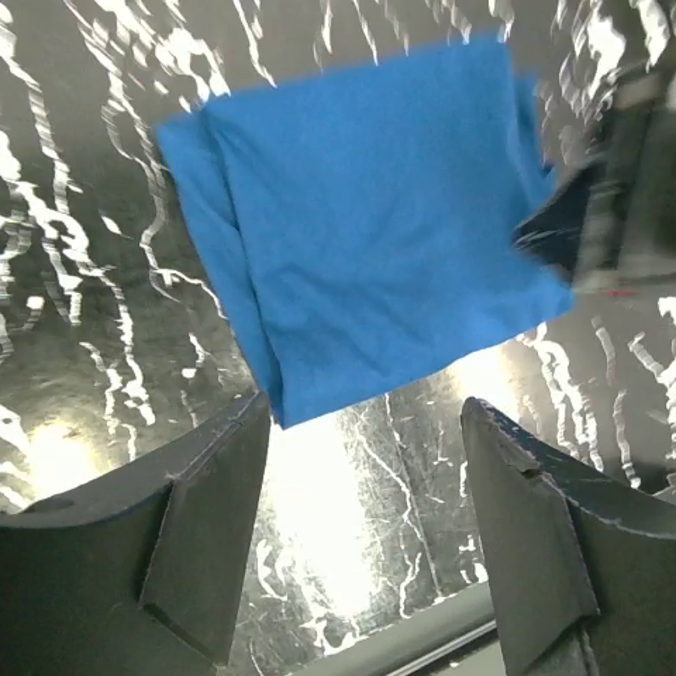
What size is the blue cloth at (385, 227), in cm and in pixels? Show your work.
True size ≈ 19.3 cm
Edge pixels: (332, 73), (435, 371)
Size in the image = sqrt((435 - 332)^2 + (371 - 73)^2) = 315 px
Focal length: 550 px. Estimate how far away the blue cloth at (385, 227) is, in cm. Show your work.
Distance = focal length * true size / size in the image = 550 * 19.3 / 315 = 33.7 cm
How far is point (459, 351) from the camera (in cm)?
35.1
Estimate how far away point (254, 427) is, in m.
0.136
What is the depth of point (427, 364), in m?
0.339
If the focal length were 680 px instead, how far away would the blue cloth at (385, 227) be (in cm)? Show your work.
Distance = focal length * true size / size in the image = 680 * 19.3 / 315 = 41.7 cm
